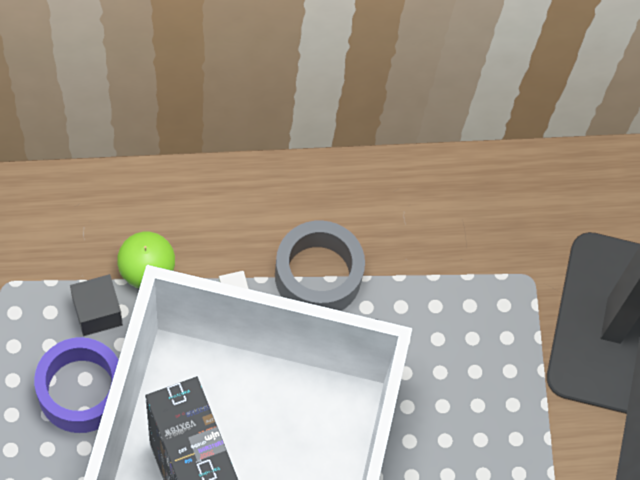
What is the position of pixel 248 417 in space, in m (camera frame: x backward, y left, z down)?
(-1.996, 0.084, 0.208)

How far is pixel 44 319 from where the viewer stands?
203.0cm

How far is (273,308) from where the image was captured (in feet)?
6.17

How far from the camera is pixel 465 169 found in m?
2.15

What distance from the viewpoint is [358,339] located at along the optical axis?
6.261 ft

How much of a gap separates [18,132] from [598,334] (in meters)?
0.87

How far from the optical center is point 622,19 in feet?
7.32

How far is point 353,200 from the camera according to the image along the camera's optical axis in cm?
211.9

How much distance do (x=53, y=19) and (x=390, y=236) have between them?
49.6cm

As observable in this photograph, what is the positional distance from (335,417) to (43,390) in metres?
0.34

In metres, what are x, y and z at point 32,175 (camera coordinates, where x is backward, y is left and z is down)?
(-2.103, 0.354, -0.079)

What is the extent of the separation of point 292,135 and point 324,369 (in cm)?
53.9

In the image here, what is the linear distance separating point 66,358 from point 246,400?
21.6cm

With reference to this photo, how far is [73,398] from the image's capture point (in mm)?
1994

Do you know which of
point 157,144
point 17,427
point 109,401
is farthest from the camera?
point 157,144

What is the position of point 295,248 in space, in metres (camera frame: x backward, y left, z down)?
(-2.057, 0.030, 0.010)

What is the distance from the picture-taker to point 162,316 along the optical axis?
1.99 m

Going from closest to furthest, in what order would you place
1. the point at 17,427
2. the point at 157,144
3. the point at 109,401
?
the point at 109,401
the point at 17,427
the point at 157,144

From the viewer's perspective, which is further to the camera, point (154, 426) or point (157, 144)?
point (157, 144)

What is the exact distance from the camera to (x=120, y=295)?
80.62 inches

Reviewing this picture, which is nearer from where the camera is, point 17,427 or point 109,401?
point 109,401

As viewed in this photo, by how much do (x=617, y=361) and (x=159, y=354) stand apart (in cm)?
54.8

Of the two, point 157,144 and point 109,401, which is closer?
point 109,401
